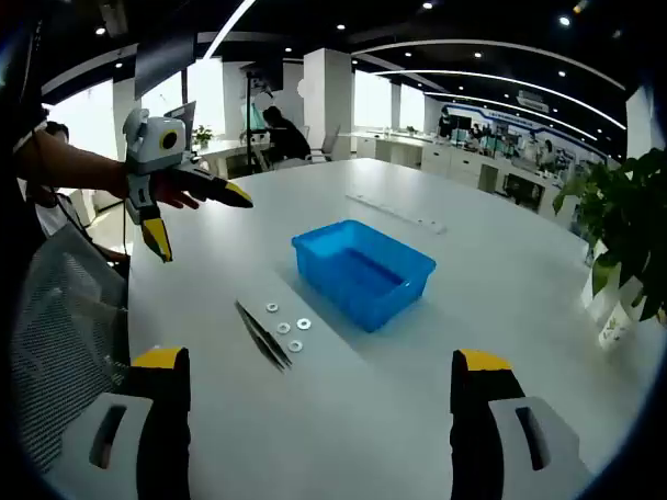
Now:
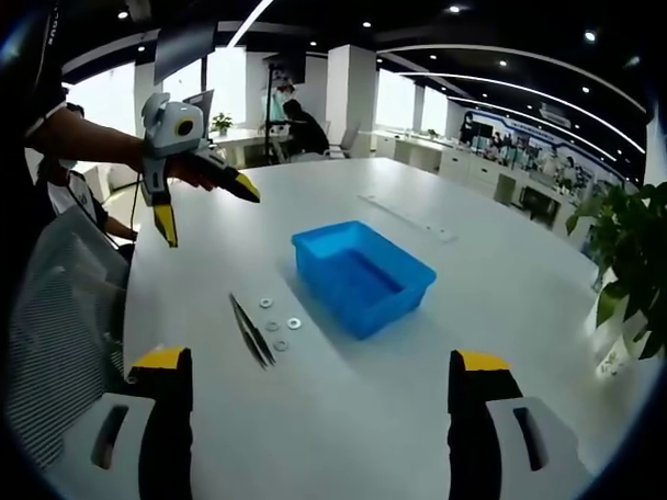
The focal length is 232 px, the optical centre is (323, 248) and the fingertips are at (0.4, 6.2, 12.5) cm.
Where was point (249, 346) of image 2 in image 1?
[263, 350]
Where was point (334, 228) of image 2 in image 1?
[331, 228]
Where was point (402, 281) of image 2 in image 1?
[402, 273]
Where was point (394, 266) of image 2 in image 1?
[394, 260]
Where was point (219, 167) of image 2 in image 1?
[207, 178]
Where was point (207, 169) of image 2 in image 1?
[194, 181]
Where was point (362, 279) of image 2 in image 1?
[364, 274]
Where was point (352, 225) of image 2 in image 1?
[348, 224]
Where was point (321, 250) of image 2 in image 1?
[322, 250]
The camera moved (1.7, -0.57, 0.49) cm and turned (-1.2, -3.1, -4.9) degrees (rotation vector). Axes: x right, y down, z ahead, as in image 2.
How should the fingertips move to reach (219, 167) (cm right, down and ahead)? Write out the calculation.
Same point in image 1: (207, 178)
Lens distortion: too large to triangulate
Depth by eye: about 26.9 cm
Right of the camera: about -13.6 cm
Down from the camera: about -10.6 cm
Offset = (right, down, depth) - fingertips = (-13.6, -10.6, 26.9) - (0.4, 6.2, 12.5) = (-14.0, -16.8, 14.4) cm
Between the fingers? no
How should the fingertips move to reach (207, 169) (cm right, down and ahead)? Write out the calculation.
Same point in image 1: (194, 181)
Lens distortion: too large to triangulate
Depth by eye: about 26.6 cm
Right of the camera: about -15.3 cm
Down from the camera: about -10.4 cm
Offset = (right, down, depth) - fingertips = (-15.3, -10.4, 26.6) - (0.4, 6.2, 12.5) = (-15.7, -16.6, 14.1) cm
Between the fingers? no
